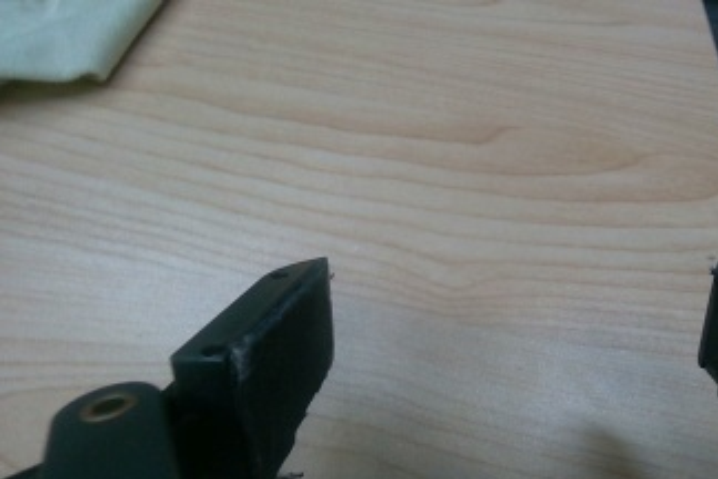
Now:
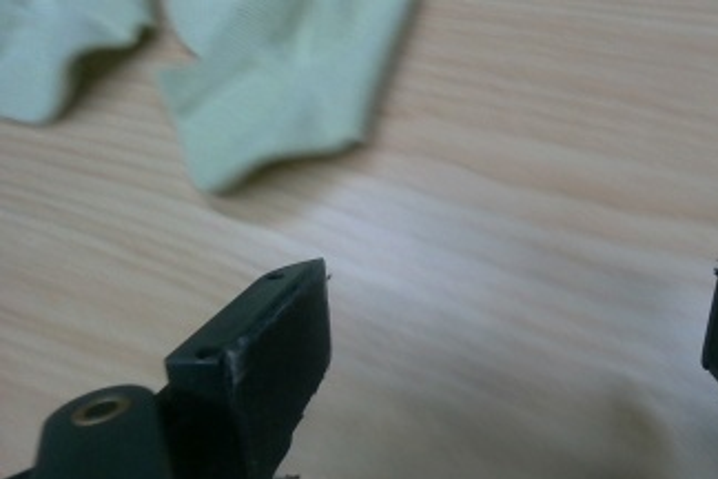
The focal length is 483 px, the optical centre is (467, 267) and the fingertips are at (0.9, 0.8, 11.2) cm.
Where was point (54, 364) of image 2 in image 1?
out of view
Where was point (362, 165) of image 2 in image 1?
[102, 100]
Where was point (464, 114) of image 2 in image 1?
[212, 65]
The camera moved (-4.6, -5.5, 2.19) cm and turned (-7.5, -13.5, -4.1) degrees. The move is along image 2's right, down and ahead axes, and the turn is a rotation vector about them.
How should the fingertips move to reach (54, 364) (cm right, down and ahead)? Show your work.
Match in image 1: out of view, so can't triangulate
Estimated depth ~ 13.4 cm
Right of the camera = (x - centre x) * depth / focal length = (54 - 467) * 13.4 / 483 = -11.5 cm
Down from the camera = (y - centre y) * depth / focal length = (364 - 267) * 13.4 / 483 = 2.7 cm
Offset = (right, down, depth) - fingertips = (-11.5, 2.7, 13.4) - (0.9, 0.8, 11.2) = (-12.4, 1.9, 2.2) cm
Between the fingers? no
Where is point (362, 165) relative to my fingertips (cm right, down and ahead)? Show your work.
Match in image 1: (102, 100)
Lens distortion: small
Corrected for the turn = (102, 100) rotated by (7.5, 13.5, 4.1) degrees = (256, 33)
Parallax in y = 33 - 165 = -132 px
Pixels from centre = 33 - 267 = -234 px
Depth = (focal length * move down - pixels from centre * move ahead) / parallax = (483 * (-5.5) - (-234) * 2.19) / (-132) = (-2656.5 - (-512.46)) / (-132) = -2144.04 / (-132) = 16.2 cm
Right of the camera = (x - centre x) * depth / focal length = (362 - 467) * 16.2 / 483 = -3.5 cm
Down from the camera = (y - centre y) * depth / focal length = (165 - 267) * 16.2 / 483 = -3.4 cm
Offset = (right, down, depth) - fingertips = (-3.5, -3.4, 16.2) - (0.9, 0.8, 11.2) = (-4.4, -4.2, 5.0) cm
Between the fingers? no
